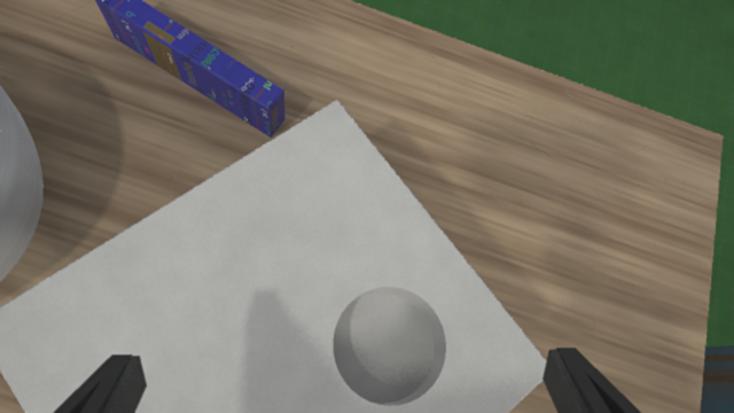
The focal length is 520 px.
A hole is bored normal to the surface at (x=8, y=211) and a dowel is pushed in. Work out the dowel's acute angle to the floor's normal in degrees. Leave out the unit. 86
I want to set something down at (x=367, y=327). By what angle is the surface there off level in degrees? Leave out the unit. 0
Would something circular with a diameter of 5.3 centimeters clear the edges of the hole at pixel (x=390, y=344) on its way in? no
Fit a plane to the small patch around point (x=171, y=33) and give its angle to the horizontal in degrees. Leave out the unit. 0
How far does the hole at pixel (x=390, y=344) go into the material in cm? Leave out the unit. 1.3
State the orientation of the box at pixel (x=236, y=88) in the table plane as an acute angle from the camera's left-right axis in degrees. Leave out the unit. 32
